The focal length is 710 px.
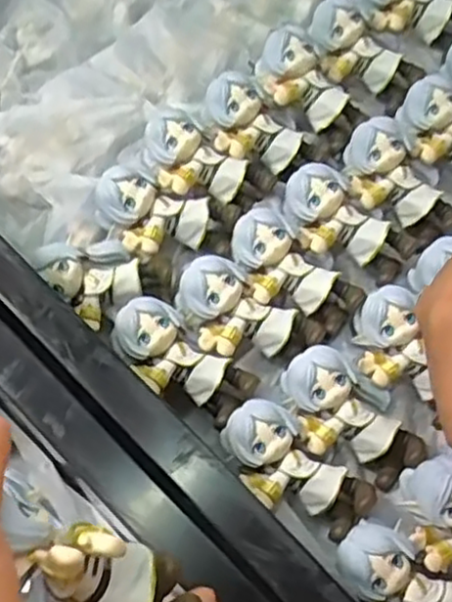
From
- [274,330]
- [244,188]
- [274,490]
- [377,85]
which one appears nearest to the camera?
[274,490]

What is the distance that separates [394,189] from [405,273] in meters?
0.04

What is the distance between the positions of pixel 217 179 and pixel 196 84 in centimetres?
7.2

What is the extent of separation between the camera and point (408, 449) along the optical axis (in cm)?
28.0

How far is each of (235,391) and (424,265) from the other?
0.10 m

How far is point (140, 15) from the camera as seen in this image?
1.312ft

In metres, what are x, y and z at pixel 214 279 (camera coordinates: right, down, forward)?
(-0.005, -0.008, 0.294)

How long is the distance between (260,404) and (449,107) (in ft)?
0.56

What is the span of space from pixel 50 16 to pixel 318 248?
0.625 ft

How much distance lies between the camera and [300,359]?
288 mm

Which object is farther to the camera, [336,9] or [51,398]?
[336,9]

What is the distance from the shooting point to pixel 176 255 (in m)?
0.33

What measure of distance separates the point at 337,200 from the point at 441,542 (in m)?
0.15

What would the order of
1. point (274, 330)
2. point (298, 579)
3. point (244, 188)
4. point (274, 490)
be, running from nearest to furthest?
point (298, 579) < point (274, 490) < point (274, 330) < point (244, 188)

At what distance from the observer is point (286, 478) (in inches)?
10.34

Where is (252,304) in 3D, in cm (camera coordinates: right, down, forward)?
(1.1, 0.2, 30.1)

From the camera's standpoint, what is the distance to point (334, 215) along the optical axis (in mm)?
323

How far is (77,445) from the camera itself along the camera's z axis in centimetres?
22.5

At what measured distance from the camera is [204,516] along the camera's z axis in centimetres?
21.5

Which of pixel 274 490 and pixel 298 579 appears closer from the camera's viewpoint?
pixel 298 579

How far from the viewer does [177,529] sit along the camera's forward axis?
214mm

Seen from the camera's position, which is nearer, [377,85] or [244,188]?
[244,188]

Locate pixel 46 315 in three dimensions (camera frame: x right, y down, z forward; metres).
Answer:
(-0.062, 0.005, 0.245)
